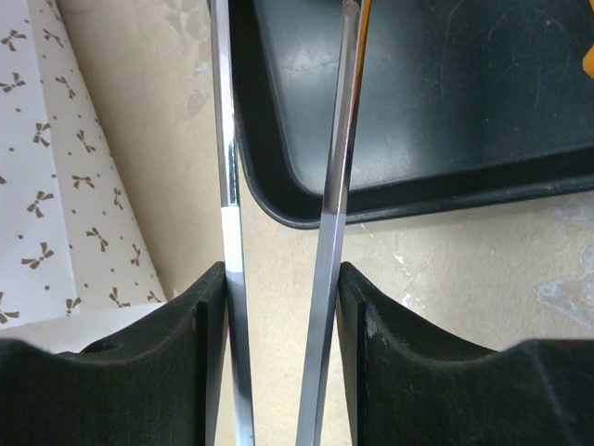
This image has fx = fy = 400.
From the camera, how far is the point at (173, 144), in inches? -> 11.6
So how far is the point at (42, 250) from the point at (408, 396), in inches? -> 9.7
I need to know which is nearer the camera, the point at (159, 213) or the point at (42, 250). -> point at (42, 250)
Determine the distance from the point at (343, 282) to the point at (117, 189). Measure in inches. -> 9.5
depth of the point at (117, 189)
Measure in inches. -> 12.1
How far does the camera sit from the point at (408, 396), in inches? -> 2.4
